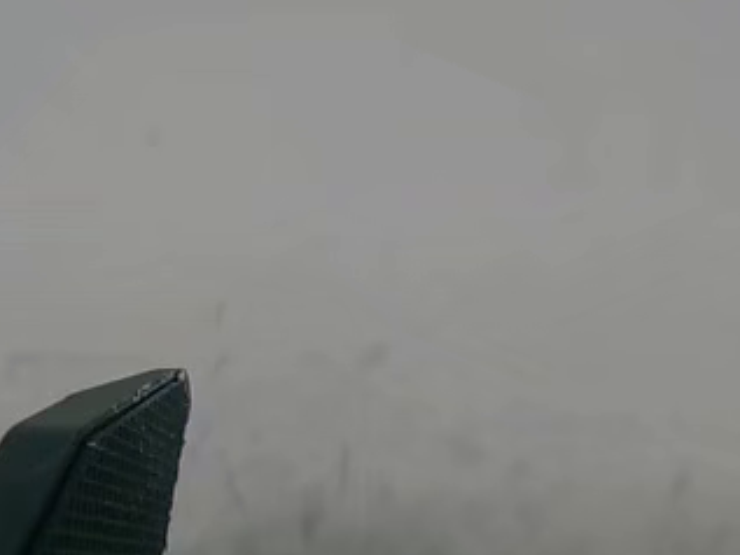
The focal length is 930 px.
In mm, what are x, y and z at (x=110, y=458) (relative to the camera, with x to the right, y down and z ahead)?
(-23, 16, 81)

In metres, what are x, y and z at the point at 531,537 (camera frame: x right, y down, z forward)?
(0.029, 0.047, 0.165)

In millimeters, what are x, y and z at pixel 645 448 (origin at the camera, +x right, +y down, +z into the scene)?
(54, 34, 179)

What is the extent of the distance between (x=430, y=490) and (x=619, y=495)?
0.116ft

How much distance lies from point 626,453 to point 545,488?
0.061 feet

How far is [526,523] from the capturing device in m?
0.17

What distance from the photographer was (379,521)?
169 millimetres

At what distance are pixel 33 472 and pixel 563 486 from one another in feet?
0.40

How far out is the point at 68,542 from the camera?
7.1 centimetres

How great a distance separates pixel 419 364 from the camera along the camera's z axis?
20.1cm

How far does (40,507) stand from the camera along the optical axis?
6.9 cm

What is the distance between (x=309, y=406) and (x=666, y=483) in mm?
72

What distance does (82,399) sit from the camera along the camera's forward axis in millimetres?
91

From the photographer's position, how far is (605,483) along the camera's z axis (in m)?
0.17

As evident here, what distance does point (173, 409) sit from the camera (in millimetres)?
101

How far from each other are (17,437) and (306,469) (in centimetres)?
10.5

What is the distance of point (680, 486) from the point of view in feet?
0.56
